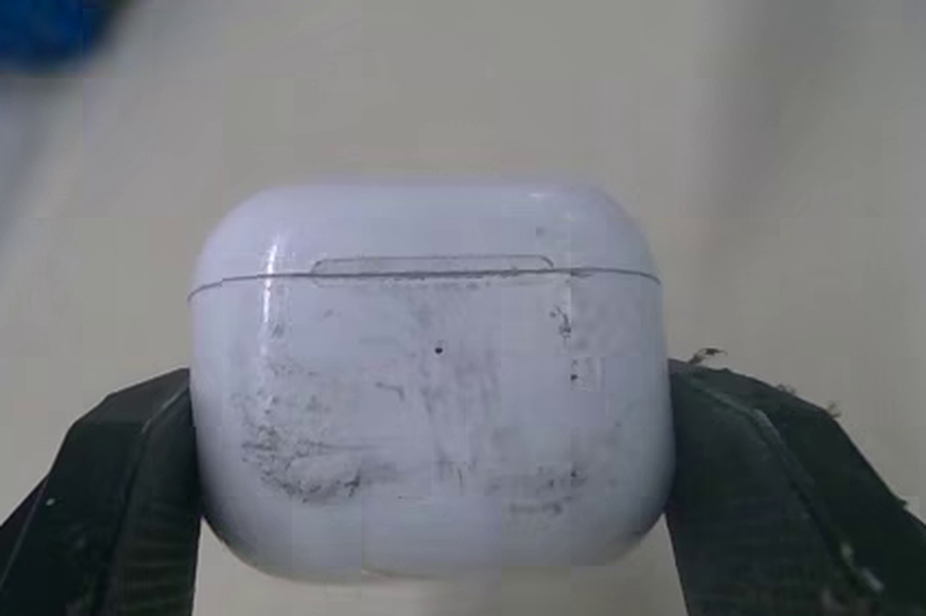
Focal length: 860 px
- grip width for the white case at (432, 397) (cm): 5
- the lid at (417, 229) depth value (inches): 3
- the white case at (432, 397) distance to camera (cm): 8
